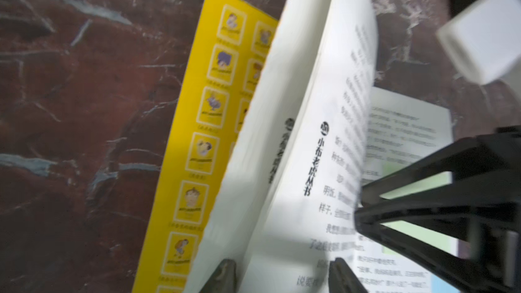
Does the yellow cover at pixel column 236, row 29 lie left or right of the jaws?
left
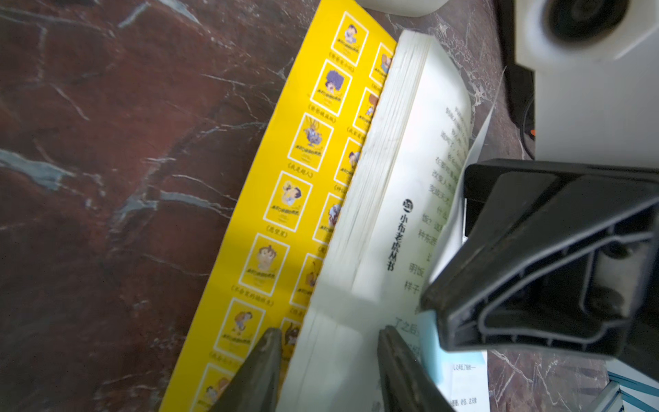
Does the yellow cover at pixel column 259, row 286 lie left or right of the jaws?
left
